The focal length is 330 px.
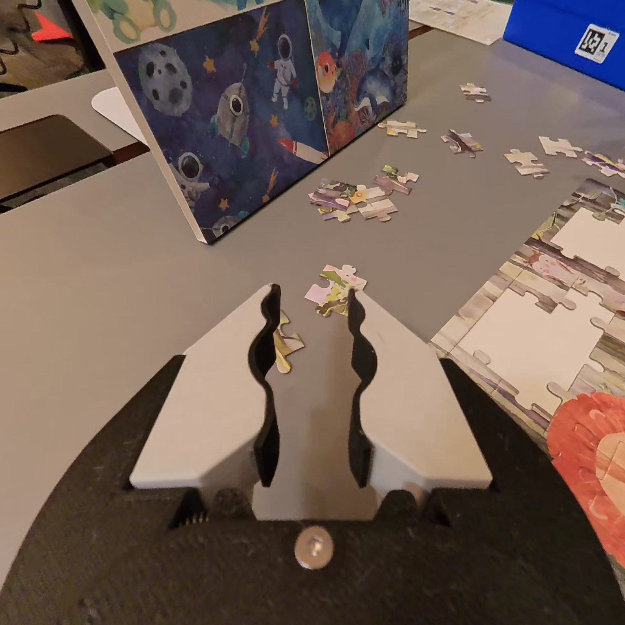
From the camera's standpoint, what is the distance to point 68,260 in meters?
0.231

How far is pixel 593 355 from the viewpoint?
20.0 centimetres

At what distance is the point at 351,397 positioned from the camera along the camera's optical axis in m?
0.181

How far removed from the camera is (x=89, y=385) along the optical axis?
0.181 meters

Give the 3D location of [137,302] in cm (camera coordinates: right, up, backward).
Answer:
(-11.1, 0.6, -21.3)

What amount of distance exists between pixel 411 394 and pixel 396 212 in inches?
8.78

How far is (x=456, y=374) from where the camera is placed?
87mm

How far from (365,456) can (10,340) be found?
0.730 feet

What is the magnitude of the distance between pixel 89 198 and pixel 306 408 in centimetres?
24.2

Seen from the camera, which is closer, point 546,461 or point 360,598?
point 360,598

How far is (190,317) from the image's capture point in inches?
8.18

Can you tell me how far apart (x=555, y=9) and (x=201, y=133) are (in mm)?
546

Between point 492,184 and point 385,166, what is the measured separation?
0.325ft

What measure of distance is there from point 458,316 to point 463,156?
7.77 inches

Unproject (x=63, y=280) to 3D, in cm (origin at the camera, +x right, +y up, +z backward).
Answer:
(-16.3, 2.1, -22.1)

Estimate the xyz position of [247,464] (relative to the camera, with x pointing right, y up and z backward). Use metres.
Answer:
(-0.013, -0.032, -0.067)

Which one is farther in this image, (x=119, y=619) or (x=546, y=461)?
(x=546, y=461)

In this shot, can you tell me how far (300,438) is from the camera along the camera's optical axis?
0.167 meters

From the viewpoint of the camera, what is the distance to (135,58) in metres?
0.172

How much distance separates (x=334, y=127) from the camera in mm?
303
